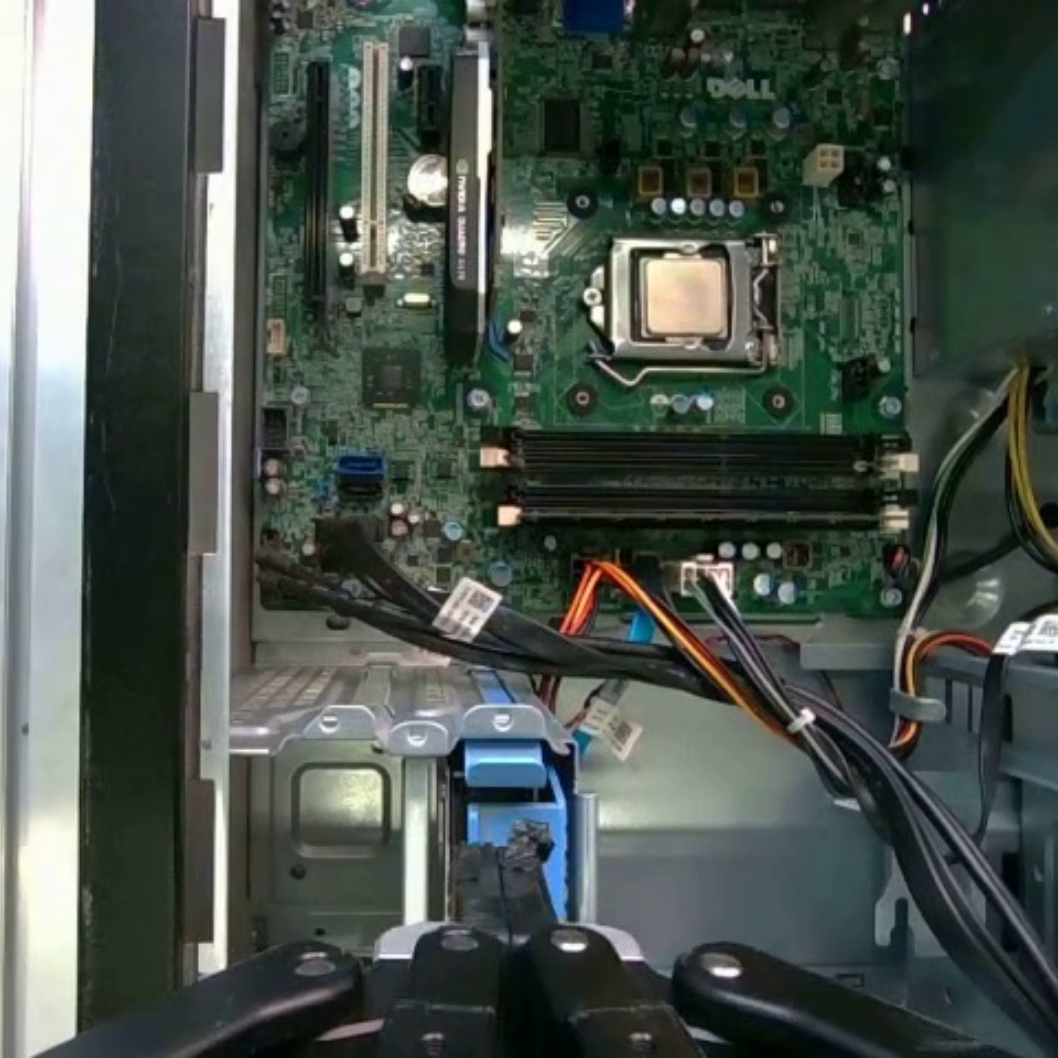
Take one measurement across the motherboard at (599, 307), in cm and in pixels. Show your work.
True size ≈ 24.4 cm
Endpoints: (265, 304), (904, 310)
Size in pixels = √((904 - 265)² + (310 - 304)²) = 639 px
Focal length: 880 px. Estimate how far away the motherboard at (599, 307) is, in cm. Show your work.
Depth = focal length × true size / size in pixels = 880 × 24.4 / 639 = 33.6 cm
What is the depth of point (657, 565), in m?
0.299
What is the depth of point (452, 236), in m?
0.258
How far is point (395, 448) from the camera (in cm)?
32.4
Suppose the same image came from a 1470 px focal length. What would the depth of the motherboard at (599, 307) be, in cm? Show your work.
Depth = focal length × true size / size in pixels = 1470 × 24.4 / 639 = 56.1 cm
